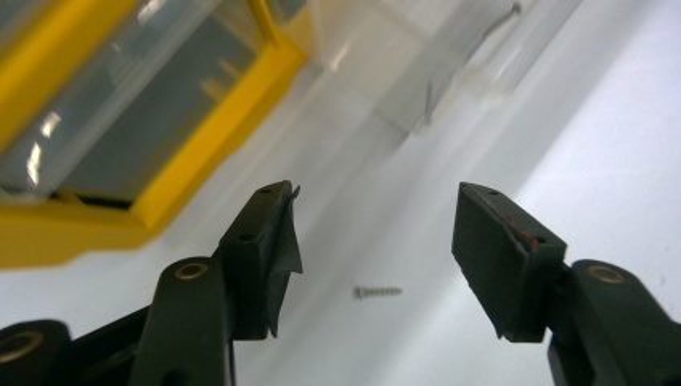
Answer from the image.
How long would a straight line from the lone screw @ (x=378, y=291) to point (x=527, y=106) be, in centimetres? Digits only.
14.1
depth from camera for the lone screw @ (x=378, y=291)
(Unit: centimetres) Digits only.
19.7
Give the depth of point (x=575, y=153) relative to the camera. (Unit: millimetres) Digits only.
203
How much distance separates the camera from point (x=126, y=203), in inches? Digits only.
7.0
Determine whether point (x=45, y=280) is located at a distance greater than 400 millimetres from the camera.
no
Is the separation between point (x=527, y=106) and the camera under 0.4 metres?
yes
